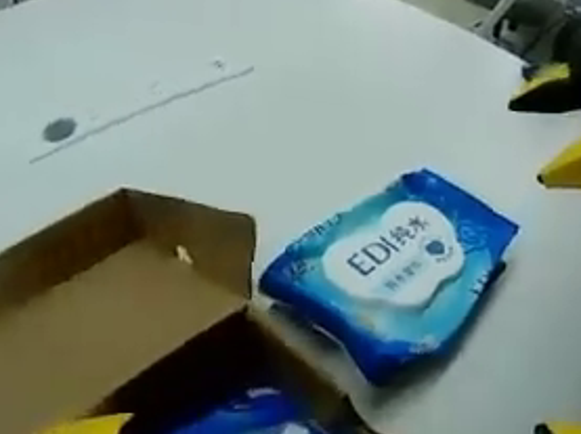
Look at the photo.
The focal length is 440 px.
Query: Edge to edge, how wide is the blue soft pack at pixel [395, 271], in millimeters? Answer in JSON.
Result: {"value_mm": 115}
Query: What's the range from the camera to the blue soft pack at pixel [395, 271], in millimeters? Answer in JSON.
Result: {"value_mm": 288}
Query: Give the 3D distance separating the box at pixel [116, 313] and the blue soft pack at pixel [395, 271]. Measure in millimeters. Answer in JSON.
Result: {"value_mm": 174}
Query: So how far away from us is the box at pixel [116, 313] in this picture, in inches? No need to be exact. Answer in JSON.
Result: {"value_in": 8}
